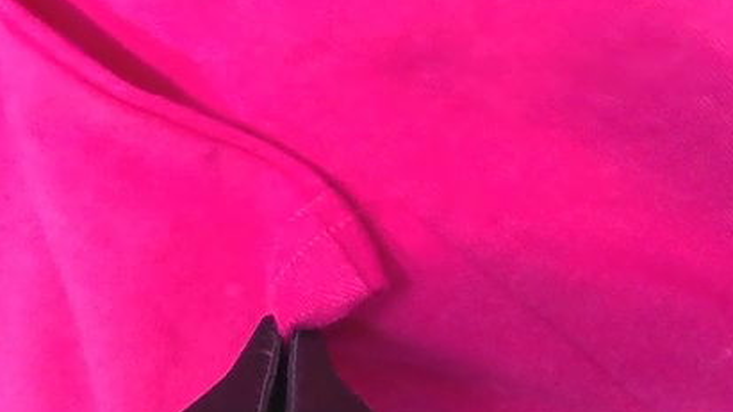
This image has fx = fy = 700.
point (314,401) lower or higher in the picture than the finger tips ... lower
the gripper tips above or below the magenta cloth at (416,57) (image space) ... below
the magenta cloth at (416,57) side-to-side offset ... 2.4 centimeters right
